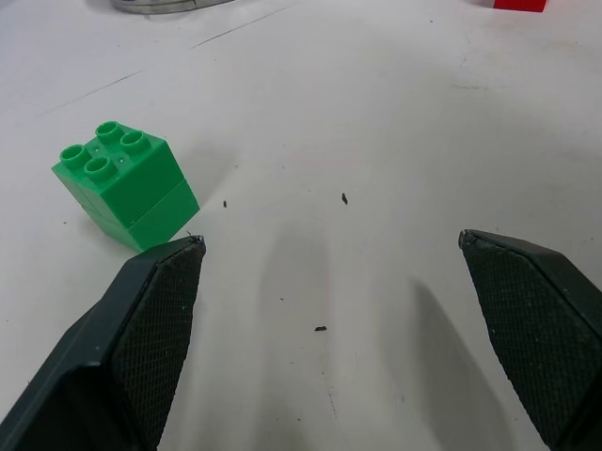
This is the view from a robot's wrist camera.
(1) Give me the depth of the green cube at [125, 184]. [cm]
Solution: 12.4
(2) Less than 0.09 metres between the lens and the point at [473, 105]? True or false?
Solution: false
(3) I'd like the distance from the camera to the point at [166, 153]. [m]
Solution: 0.133
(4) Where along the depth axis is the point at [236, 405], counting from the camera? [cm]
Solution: 10.5
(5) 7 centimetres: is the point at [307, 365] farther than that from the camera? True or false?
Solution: true
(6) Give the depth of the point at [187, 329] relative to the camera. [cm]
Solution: 8.5
